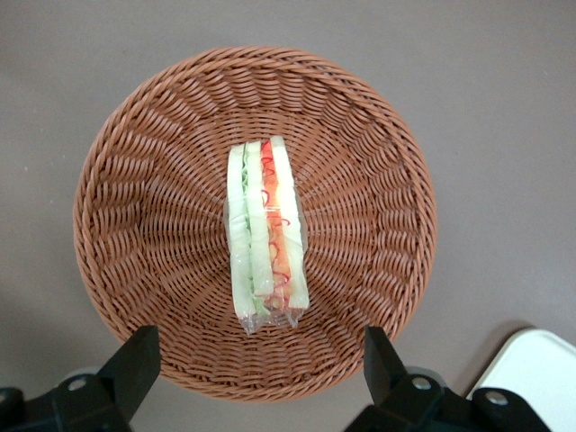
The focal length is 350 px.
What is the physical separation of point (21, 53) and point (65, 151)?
87 millimetres

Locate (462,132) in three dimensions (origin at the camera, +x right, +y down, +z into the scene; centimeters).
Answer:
(16.4, -8.4, 33.2)

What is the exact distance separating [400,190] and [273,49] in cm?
15.1

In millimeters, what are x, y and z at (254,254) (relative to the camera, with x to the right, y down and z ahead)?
(-23, 21, 222)

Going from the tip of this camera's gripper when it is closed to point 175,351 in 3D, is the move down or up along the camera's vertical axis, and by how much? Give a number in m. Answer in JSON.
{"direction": "down", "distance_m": 0.063}

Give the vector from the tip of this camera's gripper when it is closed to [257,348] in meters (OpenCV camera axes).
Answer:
(-0.019, 0.069, 0.166)

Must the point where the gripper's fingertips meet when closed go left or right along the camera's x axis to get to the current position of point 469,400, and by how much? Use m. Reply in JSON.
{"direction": "right", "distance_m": 0.065}

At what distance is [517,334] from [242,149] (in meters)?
0.336

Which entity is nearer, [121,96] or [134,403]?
[134,403]

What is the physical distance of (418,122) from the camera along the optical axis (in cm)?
32.8

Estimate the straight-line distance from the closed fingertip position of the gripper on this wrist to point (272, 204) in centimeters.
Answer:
9.7

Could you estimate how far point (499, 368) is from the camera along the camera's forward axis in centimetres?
36.5

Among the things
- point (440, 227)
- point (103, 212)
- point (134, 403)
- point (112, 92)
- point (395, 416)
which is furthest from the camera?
point (440, 227)

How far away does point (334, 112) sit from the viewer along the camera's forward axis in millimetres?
292

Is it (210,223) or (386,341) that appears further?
(210,223)

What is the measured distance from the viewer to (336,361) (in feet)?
1.011

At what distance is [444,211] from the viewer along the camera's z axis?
13.42 inches

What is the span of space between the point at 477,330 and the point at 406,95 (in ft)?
0.818

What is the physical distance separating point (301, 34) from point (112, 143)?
187mm

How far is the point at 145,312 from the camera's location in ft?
1.007

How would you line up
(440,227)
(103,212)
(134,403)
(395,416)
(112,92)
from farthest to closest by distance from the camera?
(440,227) > (112,92) > (103,212) > (134,403) > (395,416)

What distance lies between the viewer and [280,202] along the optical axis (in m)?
0.239

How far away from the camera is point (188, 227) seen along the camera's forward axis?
1.041 feet

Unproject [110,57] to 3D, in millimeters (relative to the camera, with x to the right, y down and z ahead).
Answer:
(-158, -144, 305)

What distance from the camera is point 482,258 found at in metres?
0.350

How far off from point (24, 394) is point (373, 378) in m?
0.377
